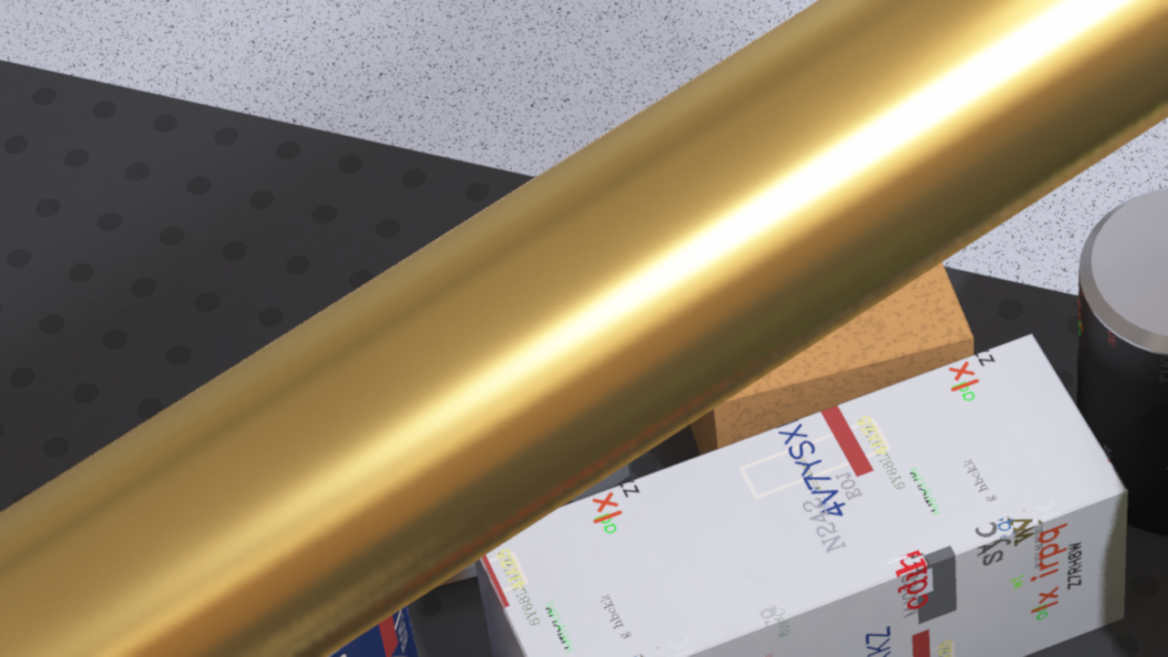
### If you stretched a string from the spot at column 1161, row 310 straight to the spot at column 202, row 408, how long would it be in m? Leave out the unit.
0.65

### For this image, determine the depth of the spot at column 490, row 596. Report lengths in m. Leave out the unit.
1.30

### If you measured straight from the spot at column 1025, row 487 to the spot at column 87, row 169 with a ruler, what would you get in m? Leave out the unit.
0.43

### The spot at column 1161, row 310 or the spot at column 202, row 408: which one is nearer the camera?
spot at column 202, row 408

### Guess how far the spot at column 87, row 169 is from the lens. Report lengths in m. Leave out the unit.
1.52

